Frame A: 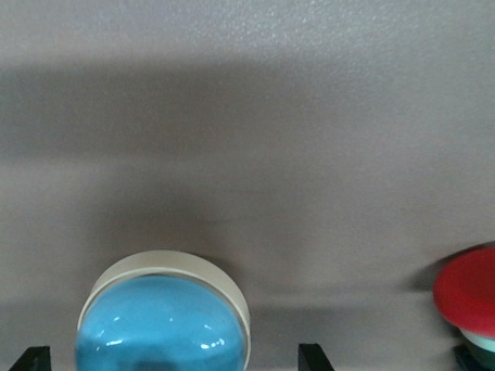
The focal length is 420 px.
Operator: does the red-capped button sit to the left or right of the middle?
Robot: right
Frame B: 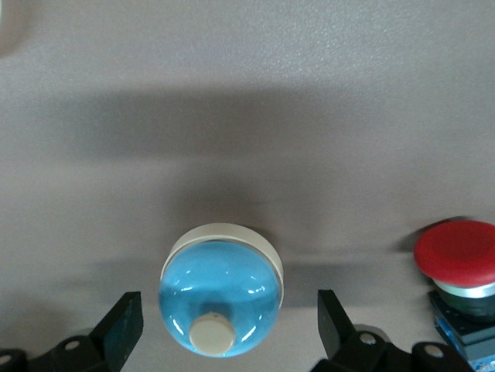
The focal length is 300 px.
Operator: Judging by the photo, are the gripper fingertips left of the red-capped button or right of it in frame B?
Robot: left
